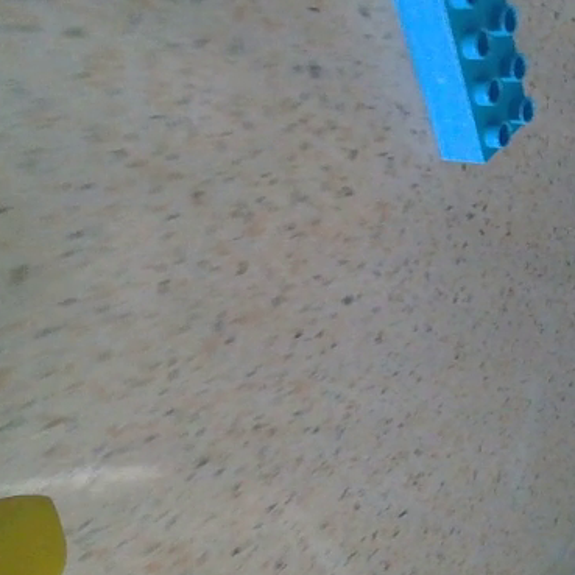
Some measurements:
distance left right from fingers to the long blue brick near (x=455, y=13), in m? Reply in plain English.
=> Roughly 0.028 meters to the right for the long blue brick near (x=455, y=13).
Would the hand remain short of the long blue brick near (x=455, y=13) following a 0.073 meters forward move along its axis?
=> Yep.
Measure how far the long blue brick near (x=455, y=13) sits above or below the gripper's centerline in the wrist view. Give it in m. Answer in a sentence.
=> Jog 0.069 meters up.
